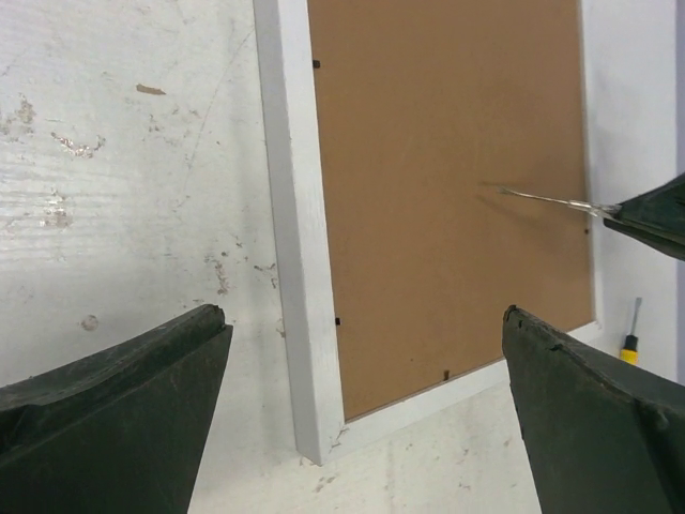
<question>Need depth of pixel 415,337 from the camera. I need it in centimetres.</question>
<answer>Approx. 29.9 centimetres</answer>
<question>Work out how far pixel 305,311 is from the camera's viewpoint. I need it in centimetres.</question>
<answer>Approx. 24.8 centimetres</answer>
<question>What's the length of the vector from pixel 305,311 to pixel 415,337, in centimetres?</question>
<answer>Approx. 8.8 centimetres</answer>
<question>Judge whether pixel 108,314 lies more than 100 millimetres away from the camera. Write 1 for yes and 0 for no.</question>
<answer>1</answer>
